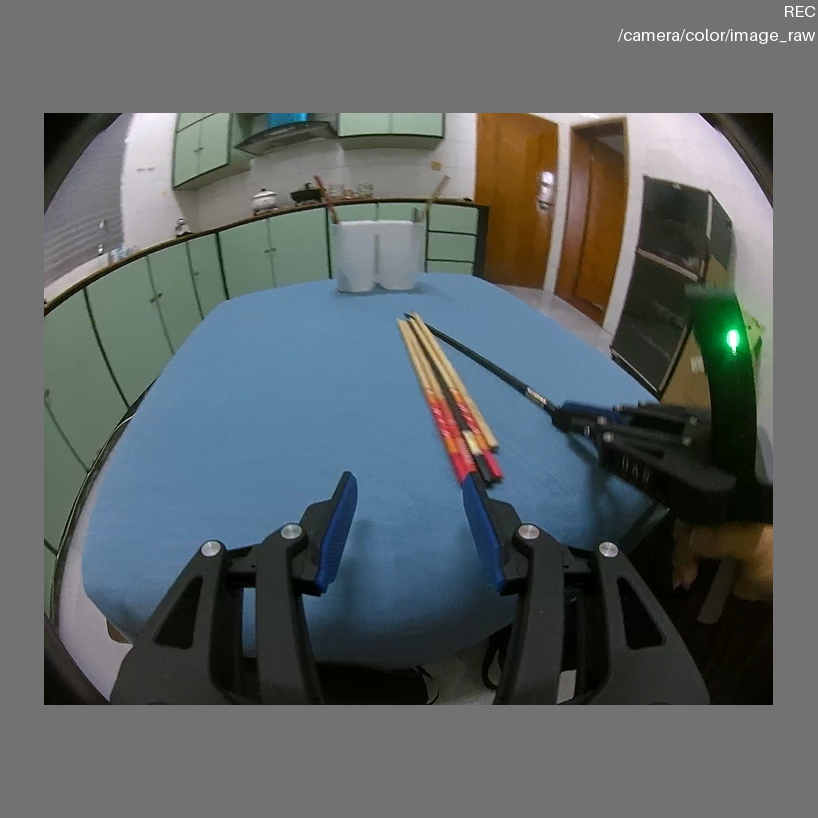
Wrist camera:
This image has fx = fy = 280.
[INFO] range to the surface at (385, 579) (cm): 11.2
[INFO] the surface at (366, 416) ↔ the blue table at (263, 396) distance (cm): 9.7
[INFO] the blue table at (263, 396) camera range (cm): 21.6
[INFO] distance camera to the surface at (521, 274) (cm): 255.3
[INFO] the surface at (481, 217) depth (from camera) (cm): 171.1
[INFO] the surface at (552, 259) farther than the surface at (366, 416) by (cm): 219.3
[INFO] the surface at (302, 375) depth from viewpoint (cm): 24.1
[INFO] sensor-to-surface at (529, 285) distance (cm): 263.3
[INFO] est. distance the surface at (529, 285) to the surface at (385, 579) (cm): 317.8
